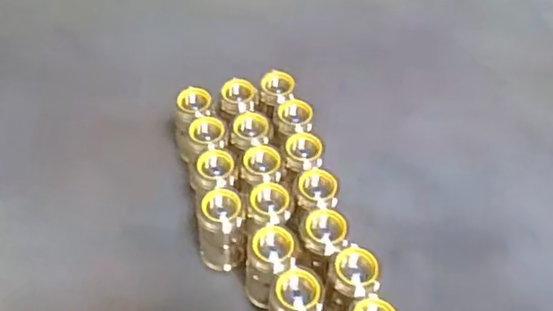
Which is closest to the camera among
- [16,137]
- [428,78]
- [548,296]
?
[548,296]

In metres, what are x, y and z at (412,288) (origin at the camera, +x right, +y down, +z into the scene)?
(0.093, 0.091, 0.426)

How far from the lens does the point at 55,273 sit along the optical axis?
429 mm

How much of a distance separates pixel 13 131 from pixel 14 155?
27 mm

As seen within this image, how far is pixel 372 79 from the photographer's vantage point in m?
0.56

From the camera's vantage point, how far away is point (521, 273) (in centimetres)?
43.7

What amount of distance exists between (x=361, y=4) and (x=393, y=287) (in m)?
0.31

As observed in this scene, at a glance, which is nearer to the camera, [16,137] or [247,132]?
[247,132]

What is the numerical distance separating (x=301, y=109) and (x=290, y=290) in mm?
141

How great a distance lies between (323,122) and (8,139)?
0.27 metres

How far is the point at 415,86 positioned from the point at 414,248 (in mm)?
169

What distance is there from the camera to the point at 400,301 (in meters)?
0.42

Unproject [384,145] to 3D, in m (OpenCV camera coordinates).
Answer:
(0.091, -0.010, 0.516)

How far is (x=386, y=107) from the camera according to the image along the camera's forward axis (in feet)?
1.77

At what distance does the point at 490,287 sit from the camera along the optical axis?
0.43 metres

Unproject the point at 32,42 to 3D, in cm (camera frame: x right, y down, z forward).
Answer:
(-23.8, -11.0, 55.8)

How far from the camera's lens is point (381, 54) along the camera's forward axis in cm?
57.0

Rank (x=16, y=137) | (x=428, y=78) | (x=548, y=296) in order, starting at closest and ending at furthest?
(x=548, y=296) → (x=16, y=137) → (x=428, y=78)

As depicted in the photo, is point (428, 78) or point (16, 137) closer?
point (16, 137)

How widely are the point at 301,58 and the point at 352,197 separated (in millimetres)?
163

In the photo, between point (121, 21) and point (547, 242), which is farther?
point (121, 21)

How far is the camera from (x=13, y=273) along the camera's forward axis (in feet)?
1.38

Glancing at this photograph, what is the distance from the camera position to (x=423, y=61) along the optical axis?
0.56 metres
